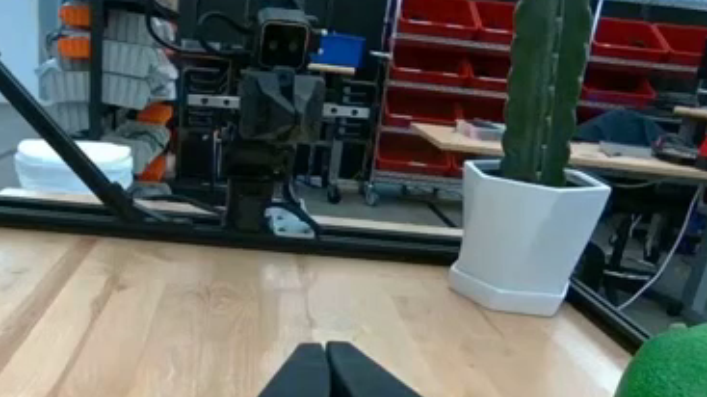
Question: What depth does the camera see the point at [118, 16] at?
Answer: Roughly 101.1 inches.

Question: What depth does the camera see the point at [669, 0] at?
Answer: Roughly 195.8 inches.

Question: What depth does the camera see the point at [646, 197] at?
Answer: Roughly 127.6 inches.

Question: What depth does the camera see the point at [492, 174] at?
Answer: Roughly 27.4 inches.

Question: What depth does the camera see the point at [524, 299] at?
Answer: Roughly 25.9 inches.

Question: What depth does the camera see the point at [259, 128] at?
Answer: Roughly 22.0 inches.

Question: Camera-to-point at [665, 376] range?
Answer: Roughly 6.8 inches.

